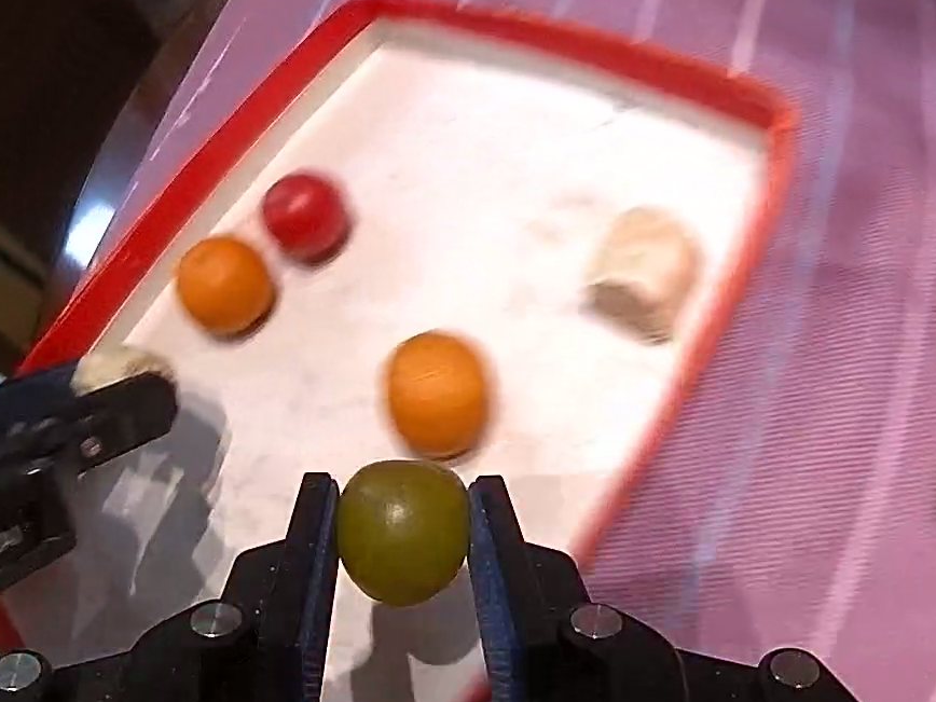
[request] Width across the red fruit at pixel <306, 217>, please. A rough figure will do.
[reply] 3 cm
[request] Say which is nearer to the lens: the green fruit at pixel <402, 513> or the red fruit at pixel <306, 217>.
[reply] the green fruit
[request] Distance from the red fruit at pixel <306, 217> to the green fruit at pixel <402, 513>? A rough figure will do.
[reply] 14 cm
